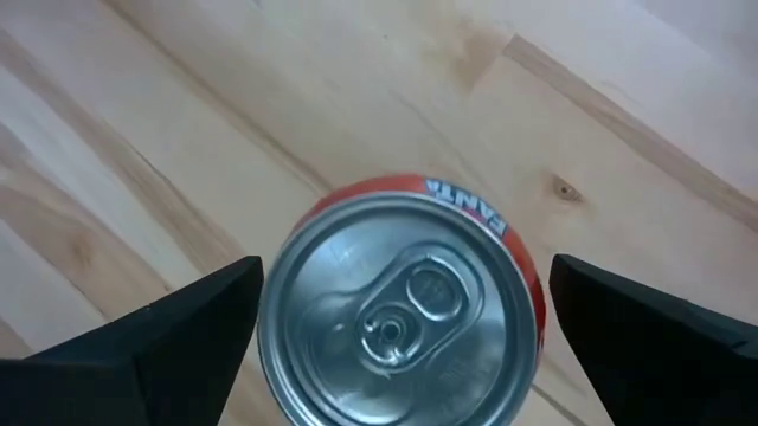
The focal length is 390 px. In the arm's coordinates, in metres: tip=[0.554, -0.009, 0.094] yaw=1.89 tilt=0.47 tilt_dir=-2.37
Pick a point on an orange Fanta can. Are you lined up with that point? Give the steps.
Orange Fanta can: at (403, 314)
Where the gripper would land: (416, 277)
Gap right in the picture ≈ 0.002 m
Gap up in the picture ≈ -0.003 m
Picture right, in the arm's axes = (cos(yaw), sin(yaw)) = (cos(1.89), sin(1.89)) = (-0.314, 0.949)
Picture up, in the arm's axes = (-sin(yaw), cos(yaw)) = (-0.949, -0.314)
Move = gap right × picture right + gap up × picture up = 0.002 × (-0.314, 0.949) + (-0.003) × (-0.949, -0.314) = (0.002, 0.003) m
Goal = tip + move = (0.554, -0.009) + (0.002, 0.003) = (0.556, -0.006) m
Length of the move = √(0.002² + 0.003²) = 0.004 m
Lined up (within 0.02 m)? 0.004 < 0.02, so yes
